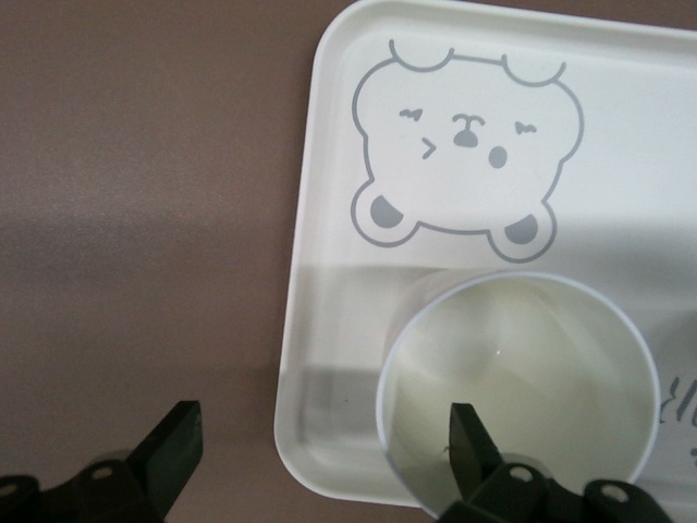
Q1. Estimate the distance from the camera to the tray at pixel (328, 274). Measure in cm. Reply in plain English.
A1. The scene depth at the tray at pixel (328, 274) is 19.4cm.

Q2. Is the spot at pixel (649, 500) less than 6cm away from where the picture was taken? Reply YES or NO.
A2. NO

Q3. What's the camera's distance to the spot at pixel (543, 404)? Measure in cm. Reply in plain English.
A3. The estimated depth of the spot at pixel (543, 404) from the camera is 16.9cm.

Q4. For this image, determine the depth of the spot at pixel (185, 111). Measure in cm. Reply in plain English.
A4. The z-distance from the camera to the spot at pixel (185, 111) is 19.0cm.

